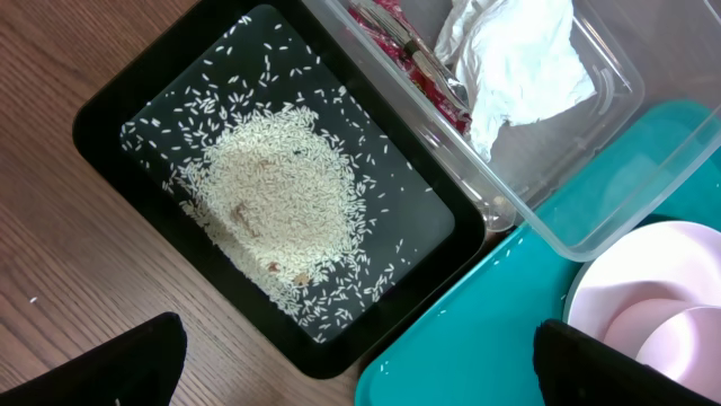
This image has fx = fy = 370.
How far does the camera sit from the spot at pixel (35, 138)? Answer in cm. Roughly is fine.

About 29 cm.

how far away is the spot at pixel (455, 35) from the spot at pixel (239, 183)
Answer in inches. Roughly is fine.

8 in

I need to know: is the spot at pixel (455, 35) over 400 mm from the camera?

No.

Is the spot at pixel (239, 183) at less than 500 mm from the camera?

Yes.

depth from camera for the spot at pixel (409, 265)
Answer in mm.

I'd say 323 mm.

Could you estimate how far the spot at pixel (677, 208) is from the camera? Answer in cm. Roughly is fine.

Maybe 34 cm.

